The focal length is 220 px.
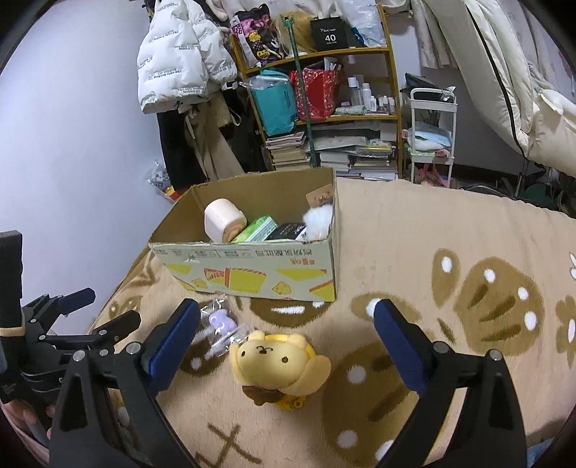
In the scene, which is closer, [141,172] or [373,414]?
[373,414]

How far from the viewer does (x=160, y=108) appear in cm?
67.5

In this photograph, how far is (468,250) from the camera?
0.259 m

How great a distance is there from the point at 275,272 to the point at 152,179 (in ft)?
3.655

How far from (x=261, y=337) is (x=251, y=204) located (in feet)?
0.696

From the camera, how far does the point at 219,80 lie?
77.2 cm

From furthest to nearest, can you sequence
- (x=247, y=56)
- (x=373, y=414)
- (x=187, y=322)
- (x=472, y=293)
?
(x=247, y=56) → (x=472, y=293) → (x=373, y=414) → (x=187, y=322)

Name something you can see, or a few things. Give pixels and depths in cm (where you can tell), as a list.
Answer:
- clear bag [221, 324]
- yellow plush dog [279, 364]: 18.8 cm
- cardboard box [251, 273]: 25.2 cm

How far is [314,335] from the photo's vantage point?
246 millimetres

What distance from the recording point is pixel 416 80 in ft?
1.830

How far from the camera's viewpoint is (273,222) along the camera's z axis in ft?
1.127

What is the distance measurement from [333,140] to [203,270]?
0.963 metres

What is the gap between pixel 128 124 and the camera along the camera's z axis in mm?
866

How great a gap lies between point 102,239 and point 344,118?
1353 mm

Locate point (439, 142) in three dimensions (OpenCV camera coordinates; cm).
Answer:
(61.8, -39.3, 68.8)

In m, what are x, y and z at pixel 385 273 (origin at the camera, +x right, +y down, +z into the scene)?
(0.134, 0.048, 0.281)

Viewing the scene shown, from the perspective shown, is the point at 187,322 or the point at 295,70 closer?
the point at 187,322

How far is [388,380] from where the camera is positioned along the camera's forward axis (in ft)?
0.602
